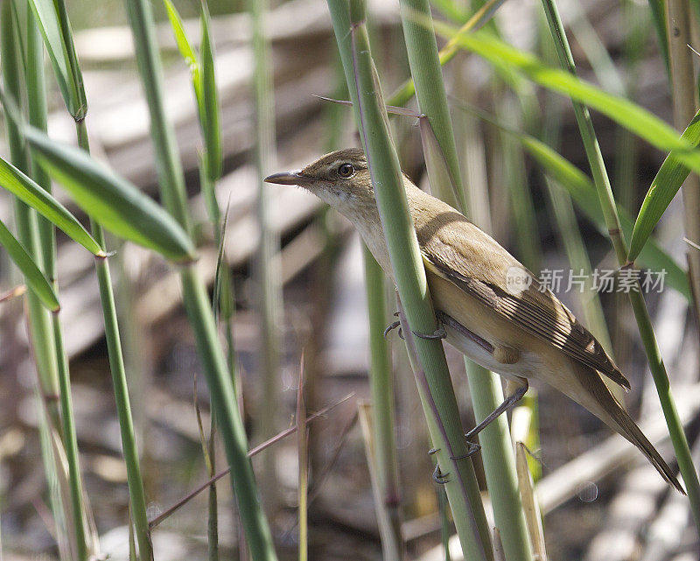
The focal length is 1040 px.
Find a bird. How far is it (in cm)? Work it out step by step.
Location: (482, 298)
Opposite edges: (321, 158), (682, 487)
Span in pixels = sqrt((682 - 321)^2 + (487 - 158)^2) = 488 px
Physical span: about 19.3 cm
Depth = focal length * physical span / span in pixels = 1040 * 19.3 / 488 = 41.1 cm
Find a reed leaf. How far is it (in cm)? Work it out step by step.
Location: (591, 200)
Opposite edges: (461, 104), (690, 293)
Span in pixels = sqrt((690 - 461)^2 + (293 - 104)^2) = 297 px
Physical span: about 11.4 cm
Depth = focal length * physical span / span in pixels = 1040 * 11.4 / 297 = 39.9 cm
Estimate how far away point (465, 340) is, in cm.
37.5
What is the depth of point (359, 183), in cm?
42.8
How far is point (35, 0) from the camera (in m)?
0.322
